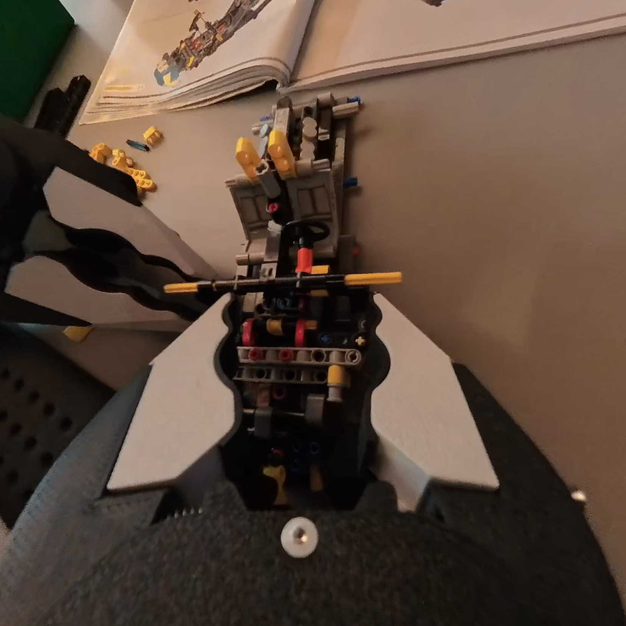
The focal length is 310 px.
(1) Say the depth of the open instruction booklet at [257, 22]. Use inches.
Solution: 10 in, roughly.
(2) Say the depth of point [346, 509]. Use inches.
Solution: 5 in, roughly.
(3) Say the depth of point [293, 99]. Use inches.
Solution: 9 in, roughly.
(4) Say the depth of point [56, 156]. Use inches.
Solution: 6 in, roughly.
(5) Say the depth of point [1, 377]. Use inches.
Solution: 9 in, roughly.
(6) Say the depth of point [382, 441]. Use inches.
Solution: 3 in, roughly.
